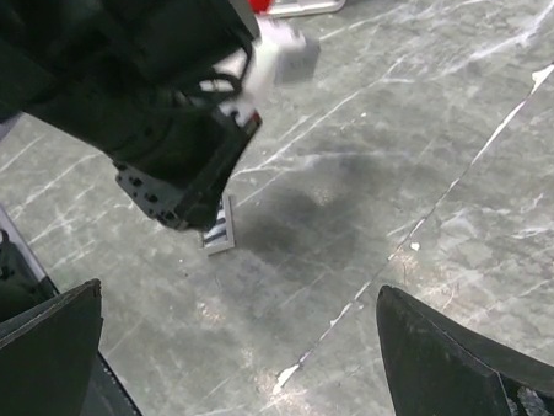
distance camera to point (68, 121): 23.7 cm
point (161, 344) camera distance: 42.1 cm
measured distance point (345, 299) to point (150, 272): 19.2 cm
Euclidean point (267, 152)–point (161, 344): 19.9 cm
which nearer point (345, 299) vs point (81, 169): point (345, 299)
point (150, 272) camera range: 45.5 cm
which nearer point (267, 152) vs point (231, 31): point (231, 31)
